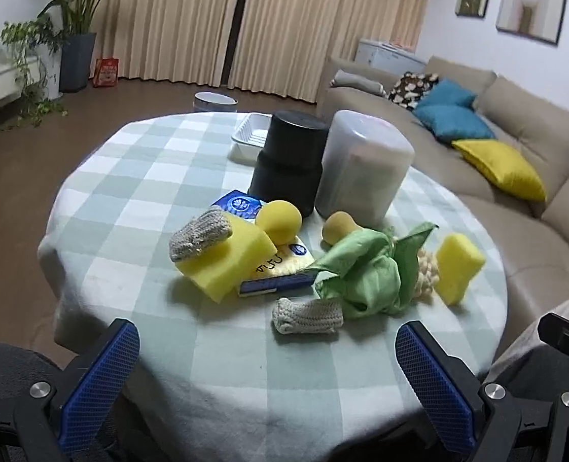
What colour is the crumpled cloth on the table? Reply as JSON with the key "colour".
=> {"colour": "green"}
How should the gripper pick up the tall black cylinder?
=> Close the jaws around its sides with a steady grip and lift it straight up, keeping it upright.
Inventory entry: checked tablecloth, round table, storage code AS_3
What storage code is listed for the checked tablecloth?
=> AS_3
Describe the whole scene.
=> A round table with a checked cloth stands in a living area, holding a cluster of small items such as yellow blocks, a crumpled cloth and tall containers. Behind it are a beige sofa with cushions, closed curtains and some potted plants. Gripper fingers with blue pads reach in from the bottom of the view.
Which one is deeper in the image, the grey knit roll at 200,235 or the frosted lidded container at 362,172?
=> the frosted lidded container
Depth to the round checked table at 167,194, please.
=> 0.363 meters
